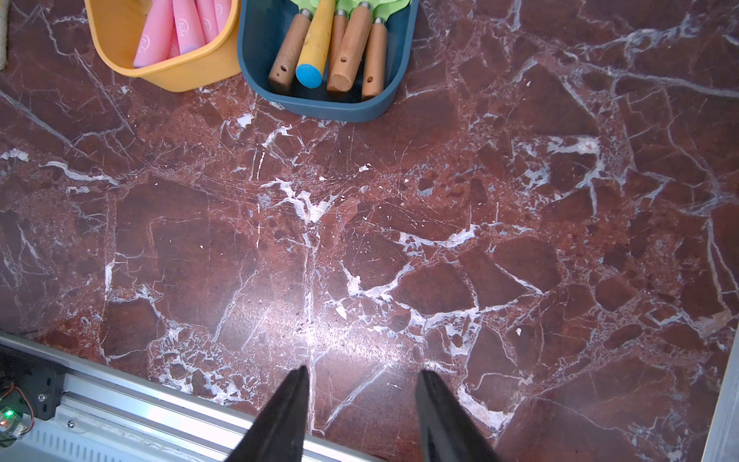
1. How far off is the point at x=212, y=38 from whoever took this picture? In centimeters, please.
The depth is 28.5 cm.
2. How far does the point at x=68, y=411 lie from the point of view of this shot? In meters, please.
I'd estimate 0.357 m.
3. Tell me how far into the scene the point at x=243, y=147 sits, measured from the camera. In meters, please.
Its depth is about 0.321 m.
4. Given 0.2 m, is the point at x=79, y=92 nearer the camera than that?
No
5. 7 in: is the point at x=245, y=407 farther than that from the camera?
Yes
